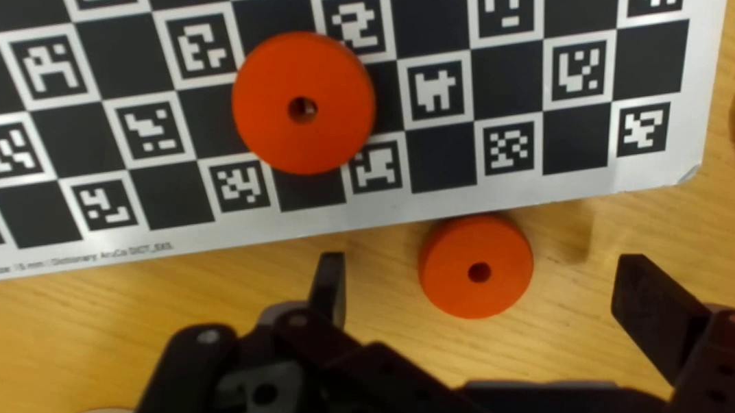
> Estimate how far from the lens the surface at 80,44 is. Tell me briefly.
133mm, roughly.
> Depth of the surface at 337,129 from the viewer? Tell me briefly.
133mm, roughly.
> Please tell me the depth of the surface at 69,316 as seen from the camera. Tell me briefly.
174mm from the camera.
